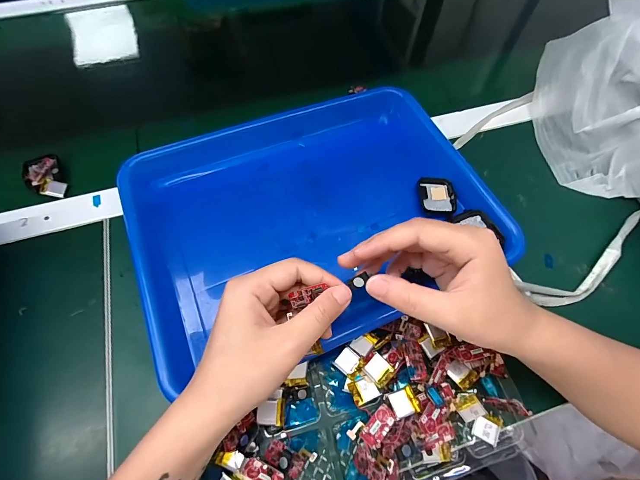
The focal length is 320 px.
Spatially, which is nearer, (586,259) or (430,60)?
(586,259)

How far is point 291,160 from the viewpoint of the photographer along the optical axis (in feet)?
1.165

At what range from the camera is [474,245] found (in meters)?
0.200

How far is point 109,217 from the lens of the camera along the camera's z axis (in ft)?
1.135

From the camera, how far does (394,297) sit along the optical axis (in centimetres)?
20.0

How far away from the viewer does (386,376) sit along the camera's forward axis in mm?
255

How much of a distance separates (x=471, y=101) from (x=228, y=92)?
2.535 feet

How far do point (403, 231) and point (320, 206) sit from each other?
14.0 centimetres

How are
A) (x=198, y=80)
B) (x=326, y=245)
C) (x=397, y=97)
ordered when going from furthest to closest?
(x=198, y=80), (x=397, y=97), (x=326, y=245)

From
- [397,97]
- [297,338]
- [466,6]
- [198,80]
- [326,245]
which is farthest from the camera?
[466,6]

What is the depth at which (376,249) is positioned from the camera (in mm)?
207

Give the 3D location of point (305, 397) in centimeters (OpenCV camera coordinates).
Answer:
(-1.2, 12.8, 26.1)

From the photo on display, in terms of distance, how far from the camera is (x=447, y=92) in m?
1.022

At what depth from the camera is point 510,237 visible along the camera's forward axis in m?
0.297

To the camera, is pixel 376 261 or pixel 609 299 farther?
pixel 609 299

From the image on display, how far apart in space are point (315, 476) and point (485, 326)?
16.9 cm

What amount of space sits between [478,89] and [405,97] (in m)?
0.736

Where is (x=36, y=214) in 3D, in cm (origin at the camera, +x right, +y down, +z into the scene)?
(-29.8, -2.7, 34.2)

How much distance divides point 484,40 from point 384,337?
1025 millimetres

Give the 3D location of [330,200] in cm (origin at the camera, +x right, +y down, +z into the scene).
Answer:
(1.1, -4.0, 33.3)

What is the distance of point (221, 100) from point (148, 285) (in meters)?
0.957

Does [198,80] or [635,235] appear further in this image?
[198,80]

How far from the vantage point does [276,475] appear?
229mm
